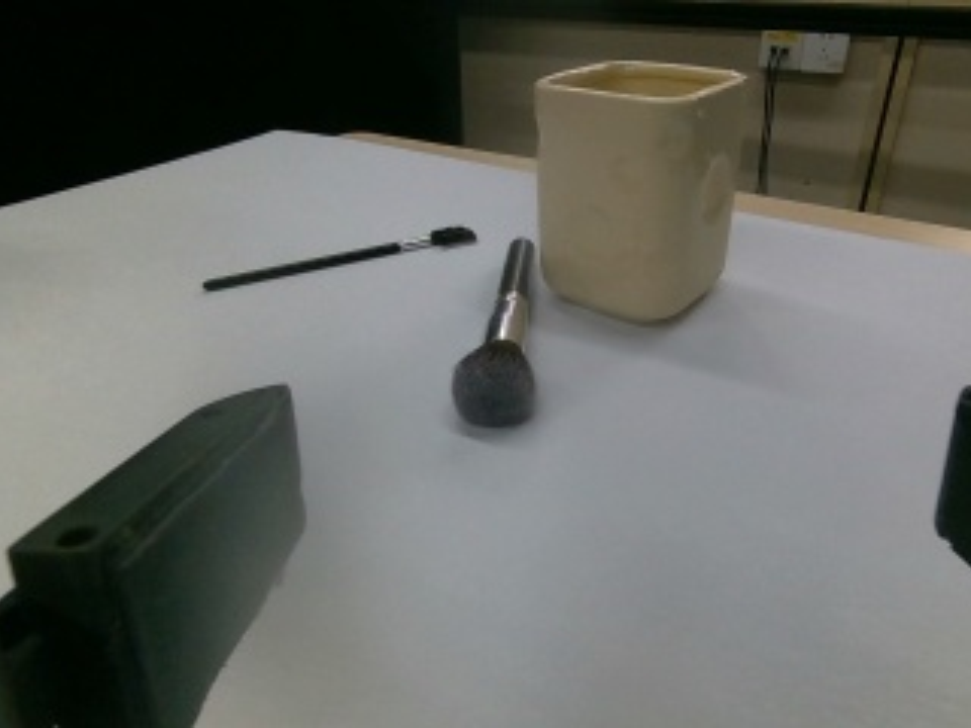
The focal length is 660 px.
<question>Does the cream square cup at (x=638, y=189) measure wider than 4 cm across?</question>
<answer>Yes.</answer>
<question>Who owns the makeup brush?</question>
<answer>Can't tell from the photo.</answer>
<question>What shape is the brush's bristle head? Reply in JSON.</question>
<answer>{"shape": "rounded"}</answer>
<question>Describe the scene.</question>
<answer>A cream container with rounded corners stands on a white tabletop beside a fluffy makeup brush and a thin black applicator. Dark gripper fingers show at the left and right edges. Behind the table are a beige wall with a power socket and a very dark area on the left.</answer>
<question>What is the true length of the cream square cup at (x=638, y=189), not its size in pixels, in centimetres?</question>
<answer>Around 13.8 cm.</answer>
